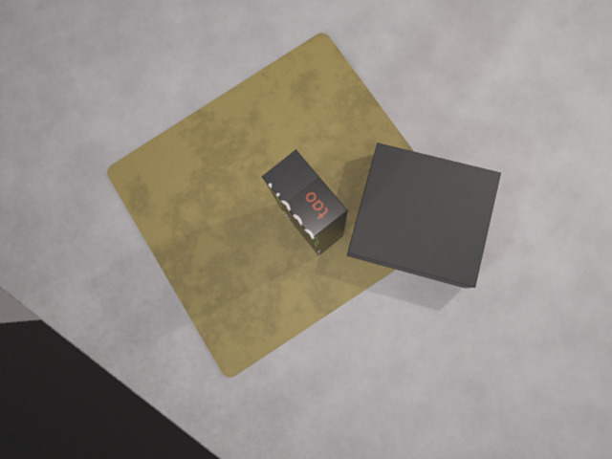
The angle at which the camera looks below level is 80 deg.
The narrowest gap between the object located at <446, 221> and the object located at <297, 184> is 8 millimetres.
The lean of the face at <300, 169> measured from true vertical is 90 deg.
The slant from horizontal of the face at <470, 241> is 0 deg.
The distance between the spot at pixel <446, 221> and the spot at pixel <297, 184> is 167 millimetres.
